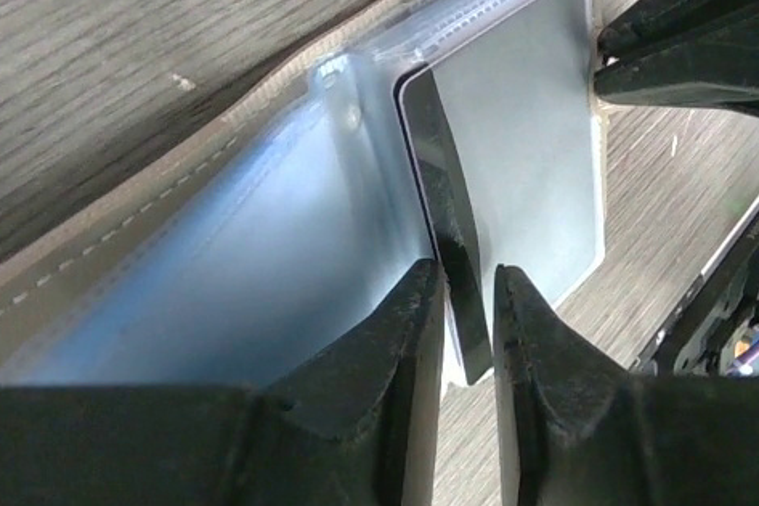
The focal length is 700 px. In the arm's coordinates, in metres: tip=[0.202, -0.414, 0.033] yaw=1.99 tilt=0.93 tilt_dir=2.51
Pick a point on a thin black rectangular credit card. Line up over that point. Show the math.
Thin black rectangular credit card: pixel (442, 171)
Spot straight below the gripper: (465, 273)
Offset right in the picture ≈ -0.007 m
Offset up in the picture ≈ 0.027 m
Picture right, in the arm's axes = (cos(yaw), sin(yaw)) = (cos(1.99), sin(1.99)) = (-0.407, 0.913)
Picture up, in the arm's axes = (-sin(yaw), cos(yaw)) = (-0.913, -0.407)
Move = offset right * picture right + offset up * picture up = -0.007 * (-0.407, 0.913) + 0.027 * (-0.913, -0.407) = (-0.022, -0.017) m
Goal = tip + move = (0.202, -0.414) + (-0.022, -0.017) = (0.180, -0.431) m
Distance to move = sqrt((-0.022)^2 + (-0.017)^2) = 0.028 m
Already lined up (within 0.02 m)? 0.028 >= 0.02, so no
